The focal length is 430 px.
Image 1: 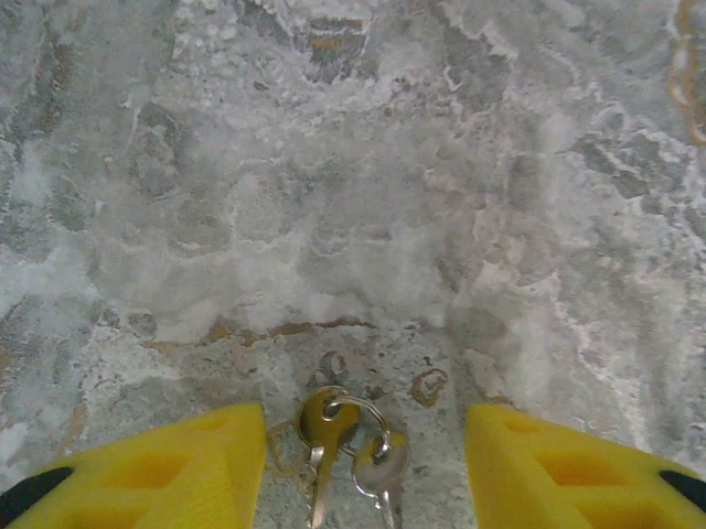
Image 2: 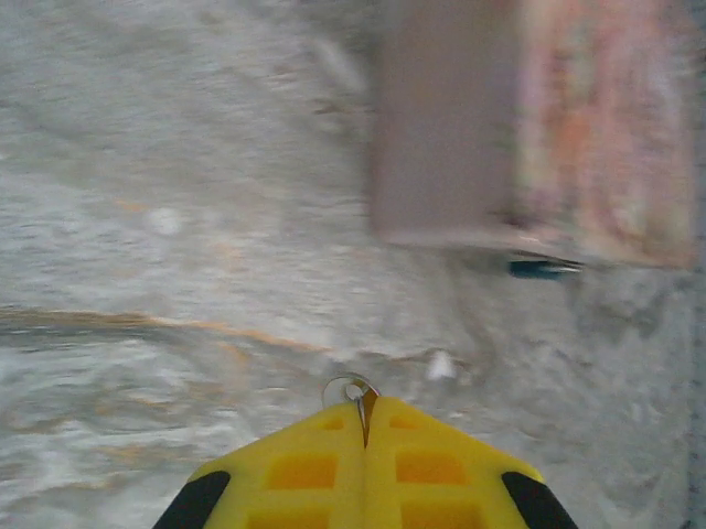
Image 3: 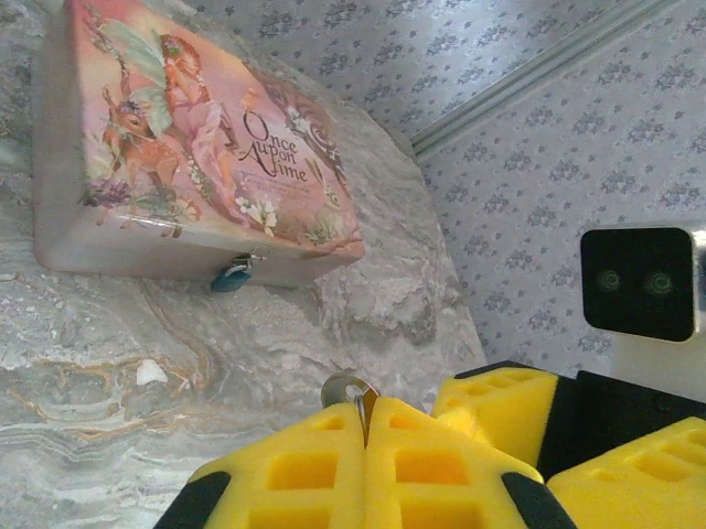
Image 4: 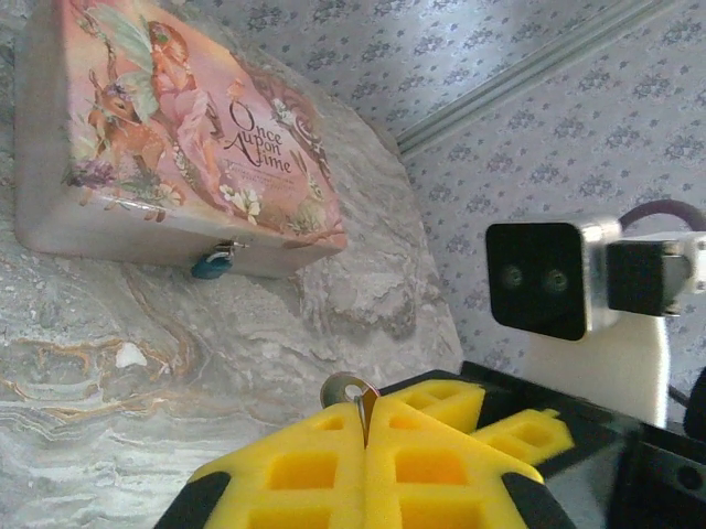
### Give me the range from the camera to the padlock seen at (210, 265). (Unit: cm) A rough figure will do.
approximately 34cm

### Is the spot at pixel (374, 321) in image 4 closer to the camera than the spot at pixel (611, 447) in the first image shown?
no

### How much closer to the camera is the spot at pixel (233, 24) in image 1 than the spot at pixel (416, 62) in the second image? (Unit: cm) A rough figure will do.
12cm

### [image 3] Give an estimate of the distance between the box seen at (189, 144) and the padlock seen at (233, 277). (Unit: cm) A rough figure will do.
approximately 10cm

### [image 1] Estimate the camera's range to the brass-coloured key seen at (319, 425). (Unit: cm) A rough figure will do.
approximately 9cm

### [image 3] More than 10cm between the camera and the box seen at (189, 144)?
yes

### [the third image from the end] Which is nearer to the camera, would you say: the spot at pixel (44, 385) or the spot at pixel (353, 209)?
the spot at pixel (44, 385)

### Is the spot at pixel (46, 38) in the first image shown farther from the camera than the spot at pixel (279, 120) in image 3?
no

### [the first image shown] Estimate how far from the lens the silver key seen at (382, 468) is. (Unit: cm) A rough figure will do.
approximately 10cm

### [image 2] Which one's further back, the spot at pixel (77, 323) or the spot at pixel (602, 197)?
the spot at pixel (602, 197)

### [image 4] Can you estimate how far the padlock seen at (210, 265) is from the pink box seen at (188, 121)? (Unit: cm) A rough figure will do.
approximately 11cm

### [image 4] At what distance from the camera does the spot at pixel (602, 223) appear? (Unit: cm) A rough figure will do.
approximately 14cm

